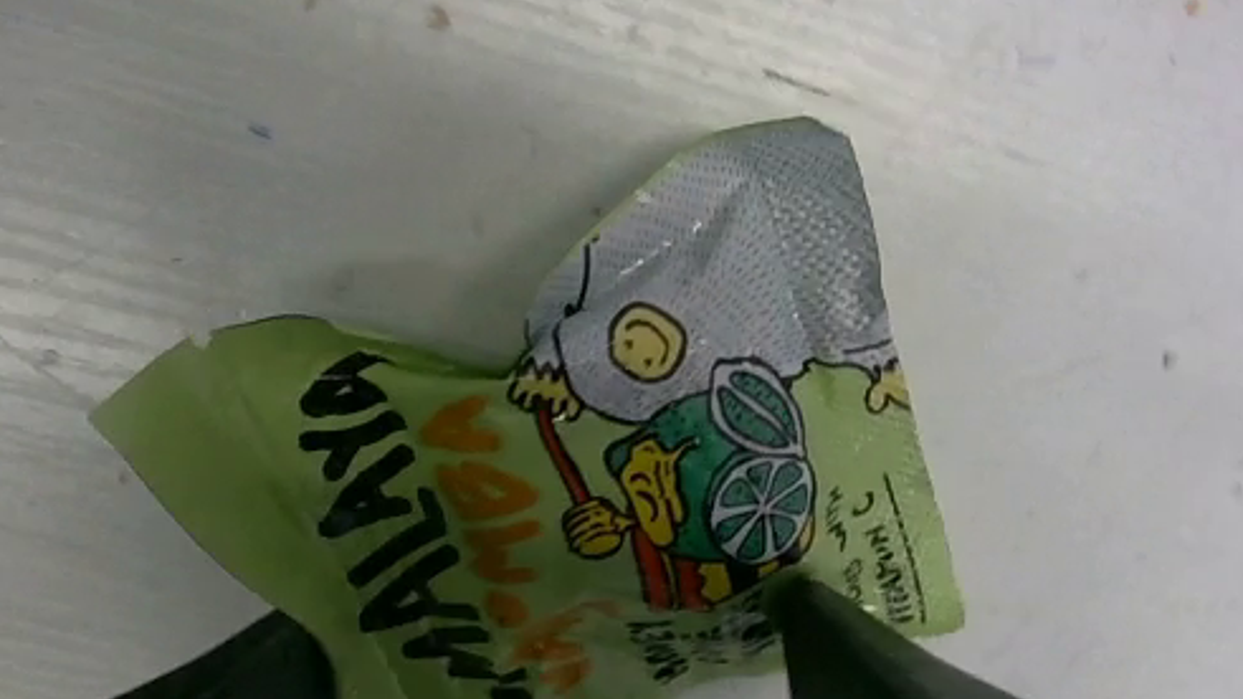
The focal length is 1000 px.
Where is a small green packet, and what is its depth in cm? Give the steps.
Pixel: (527, 553)
Opposite edges: (303, 624), (886, 320)
Span in pixels = sqrt((886 - 303)**2 + (624 - 320)**2) = 657 px
True span ~ 8.3 cm
Depth = focal length * true span / span in pixels = 1000 * 8.3 / 657 = 12.6 cm
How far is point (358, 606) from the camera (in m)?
0.122
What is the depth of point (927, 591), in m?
0.140
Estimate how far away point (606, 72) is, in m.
0.129
